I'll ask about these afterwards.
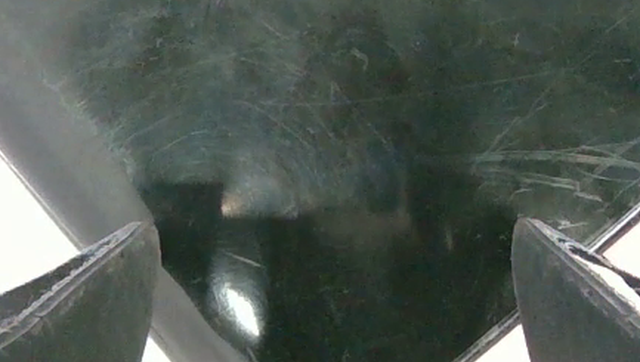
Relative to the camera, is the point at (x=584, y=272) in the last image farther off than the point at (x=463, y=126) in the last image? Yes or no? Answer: no
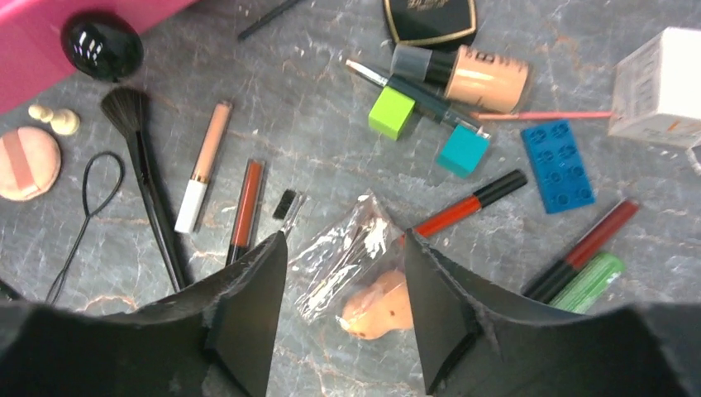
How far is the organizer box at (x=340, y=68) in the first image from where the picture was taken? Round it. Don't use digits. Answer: six inches
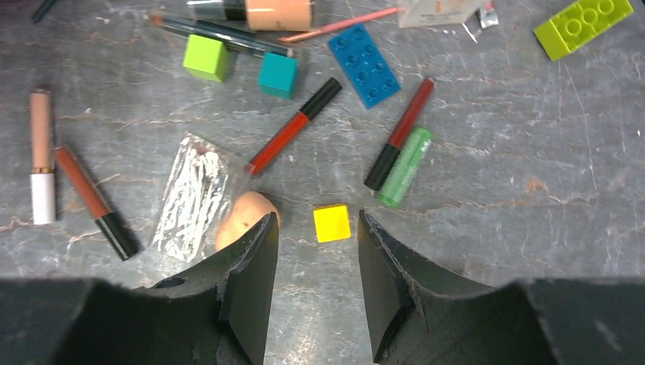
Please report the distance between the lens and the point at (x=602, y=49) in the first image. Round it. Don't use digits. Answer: six inches
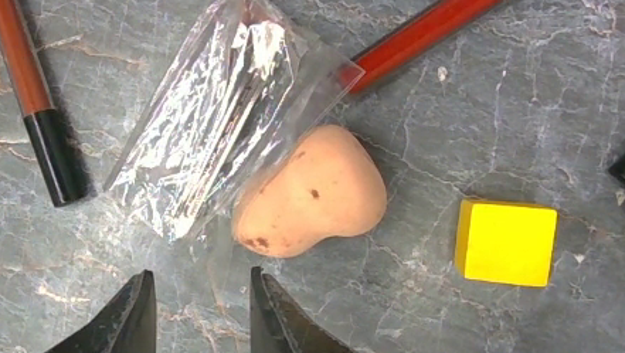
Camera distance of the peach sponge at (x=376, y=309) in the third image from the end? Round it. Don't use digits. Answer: nine inches
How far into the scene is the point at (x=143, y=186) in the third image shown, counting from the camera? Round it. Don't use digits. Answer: ten inches
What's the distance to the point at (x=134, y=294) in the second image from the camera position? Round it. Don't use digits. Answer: eleven inches
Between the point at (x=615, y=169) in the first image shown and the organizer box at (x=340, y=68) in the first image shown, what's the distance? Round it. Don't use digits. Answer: three inches
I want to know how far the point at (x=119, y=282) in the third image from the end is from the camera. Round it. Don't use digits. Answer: eleven inches
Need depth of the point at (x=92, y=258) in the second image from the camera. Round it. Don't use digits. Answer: eleven inches
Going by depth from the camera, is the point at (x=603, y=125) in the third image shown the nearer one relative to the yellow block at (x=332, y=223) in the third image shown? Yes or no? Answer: no
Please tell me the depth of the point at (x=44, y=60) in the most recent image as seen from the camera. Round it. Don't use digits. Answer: ten inches
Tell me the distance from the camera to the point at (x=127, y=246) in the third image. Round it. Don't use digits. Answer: ten inches
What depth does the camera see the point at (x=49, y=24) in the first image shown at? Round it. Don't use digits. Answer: six inches
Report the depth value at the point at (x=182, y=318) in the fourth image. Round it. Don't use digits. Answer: ten inches
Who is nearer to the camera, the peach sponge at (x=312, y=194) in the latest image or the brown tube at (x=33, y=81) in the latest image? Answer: the peach sponge
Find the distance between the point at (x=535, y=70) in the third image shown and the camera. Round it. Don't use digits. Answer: eleven inches
